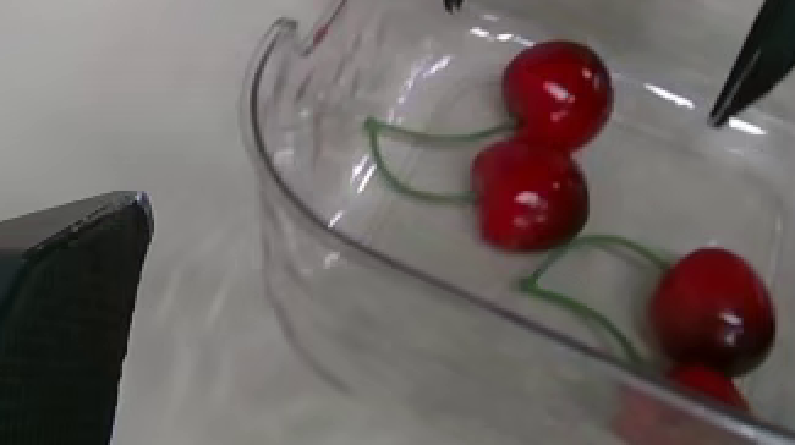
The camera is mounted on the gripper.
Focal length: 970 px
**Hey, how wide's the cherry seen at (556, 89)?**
2.9 cm

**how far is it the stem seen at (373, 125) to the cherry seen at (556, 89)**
5.4 cm

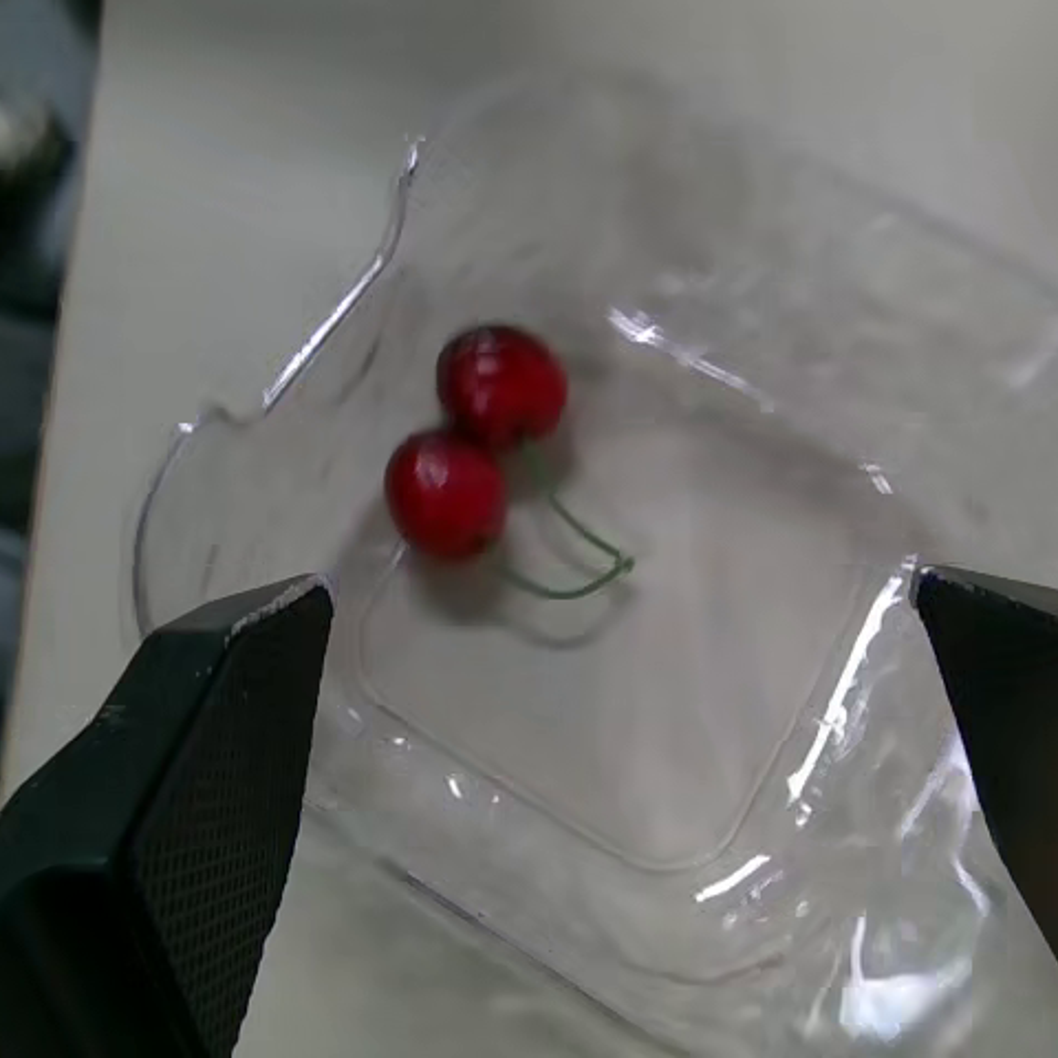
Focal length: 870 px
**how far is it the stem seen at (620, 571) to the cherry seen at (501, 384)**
5.4 cm

